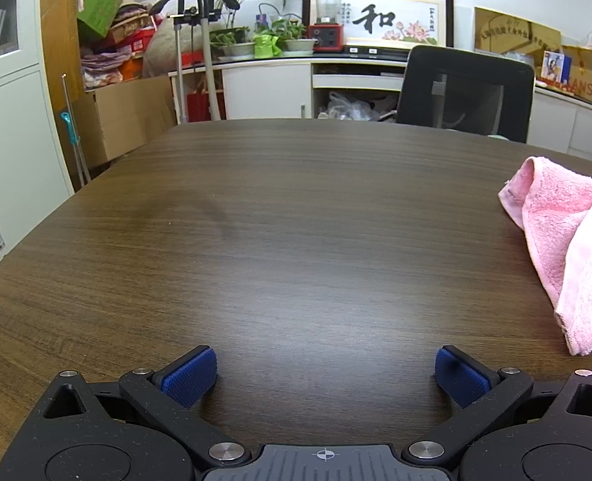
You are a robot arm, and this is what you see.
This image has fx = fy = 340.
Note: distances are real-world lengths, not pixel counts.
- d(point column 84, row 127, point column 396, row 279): 146.3 cm
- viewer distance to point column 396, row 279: 19.2 cm
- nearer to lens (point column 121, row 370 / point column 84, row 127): point column 121, row 370
